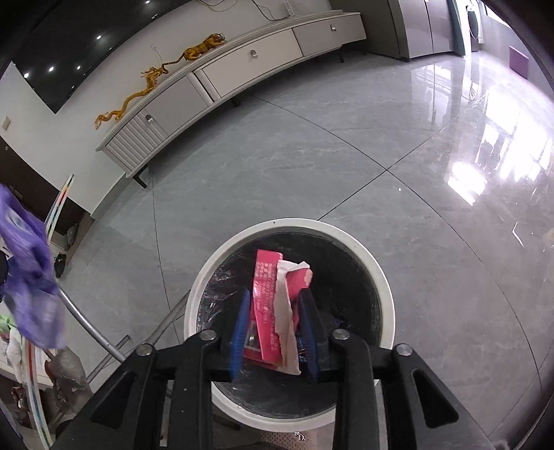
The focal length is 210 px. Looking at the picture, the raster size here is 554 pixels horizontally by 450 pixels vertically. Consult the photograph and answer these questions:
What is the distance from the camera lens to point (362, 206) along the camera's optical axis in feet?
1.754

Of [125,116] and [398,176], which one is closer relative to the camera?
[398,176]

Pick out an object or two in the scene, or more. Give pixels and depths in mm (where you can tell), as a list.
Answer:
- white TV cabinet (222, 73): 826 mm
- white-rimmed trash bin (377, 273): 197 mm
- red packet (267, 305)

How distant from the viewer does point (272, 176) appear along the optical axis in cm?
70.5

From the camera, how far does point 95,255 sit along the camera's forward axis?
1058mm

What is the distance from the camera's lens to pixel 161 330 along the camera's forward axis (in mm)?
588

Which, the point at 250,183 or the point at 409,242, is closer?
the point at 409,242

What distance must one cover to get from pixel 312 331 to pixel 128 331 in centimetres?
88.5

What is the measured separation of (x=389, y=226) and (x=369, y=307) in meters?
0.345

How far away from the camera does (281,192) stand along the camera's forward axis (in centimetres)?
65.6

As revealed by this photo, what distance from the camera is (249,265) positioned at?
0.311 m

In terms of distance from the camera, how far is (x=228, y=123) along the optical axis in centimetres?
102.0

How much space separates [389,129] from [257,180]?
528 millimetres

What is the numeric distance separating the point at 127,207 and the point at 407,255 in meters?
1.399

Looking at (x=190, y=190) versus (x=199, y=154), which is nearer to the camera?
(x=190, y=190)

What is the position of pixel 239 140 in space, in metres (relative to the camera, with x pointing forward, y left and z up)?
(0.894, 0.156, 0.464)

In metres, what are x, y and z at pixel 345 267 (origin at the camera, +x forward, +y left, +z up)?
(0.259, -0.090, -0.034)

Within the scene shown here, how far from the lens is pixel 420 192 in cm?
48.4
